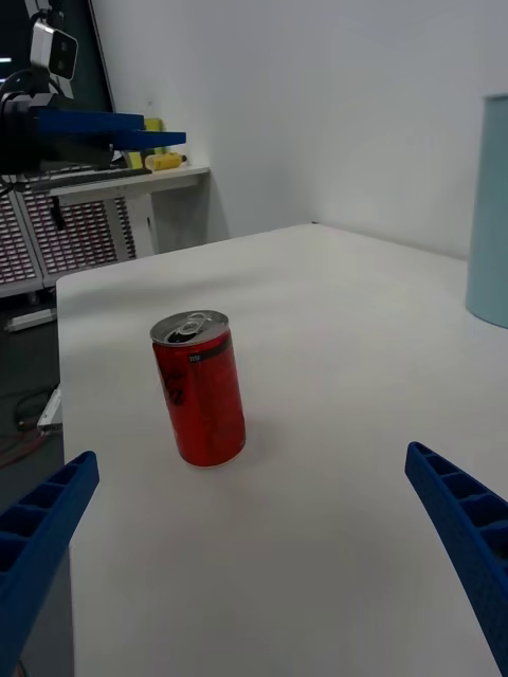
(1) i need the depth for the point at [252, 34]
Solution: It's 106.4 cm away.
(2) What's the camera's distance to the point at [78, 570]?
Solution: The point at [78, 570] sits about 23.4 cm away.
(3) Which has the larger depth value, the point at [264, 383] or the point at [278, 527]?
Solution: The point at [264, 383] is more distant.
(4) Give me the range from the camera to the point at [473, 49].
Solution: Close to 56.1 cm.
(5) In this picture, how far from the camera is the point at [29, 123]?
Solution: Maybe 42.1 cm.
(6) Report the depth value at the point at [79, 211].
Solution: Depth: 305.0 cm.
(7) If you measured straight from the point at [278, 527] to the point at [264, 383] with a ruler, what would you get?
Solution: They're about 16.3 cm apart.
